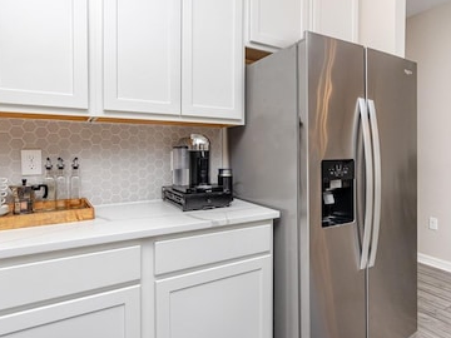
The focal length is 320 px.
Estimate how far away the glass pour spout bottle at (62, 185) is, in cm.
165.3
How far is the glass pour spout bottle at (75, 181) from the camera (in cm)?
167.5
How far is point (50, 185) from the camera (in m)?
1.59
